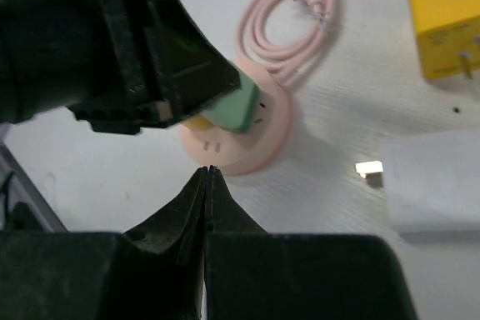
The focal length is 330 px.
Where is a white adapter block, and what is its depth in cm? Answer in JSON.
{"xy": [431, 169], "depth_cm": 17.8}
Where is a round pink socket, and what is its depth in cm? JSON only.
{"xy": [236, 152], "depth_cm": 26.1}
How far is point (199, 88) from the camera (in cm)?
19.4
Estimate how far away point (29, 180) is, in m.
0.50
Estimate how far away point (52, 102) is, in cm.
14.0
